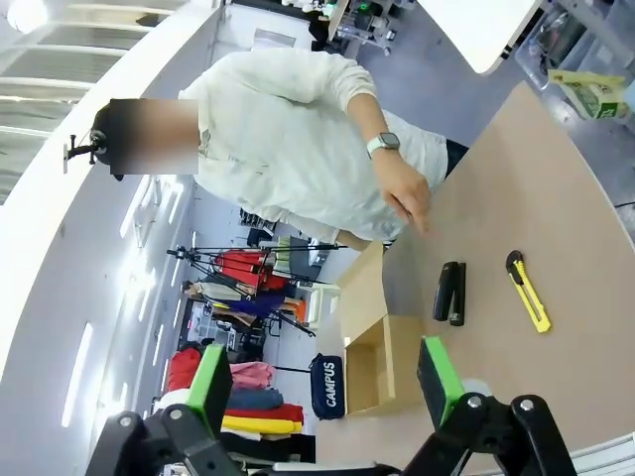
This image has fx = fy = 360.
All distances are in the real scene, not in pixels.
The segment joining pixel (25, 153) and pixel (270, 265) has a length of 11 feet.
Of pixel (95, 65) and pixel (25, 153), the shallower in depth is pixel (25, 153).
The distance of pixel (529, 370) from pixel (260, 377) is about 7 feet.
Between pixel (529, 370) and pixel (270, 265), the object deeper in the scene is pixel (270, 265).
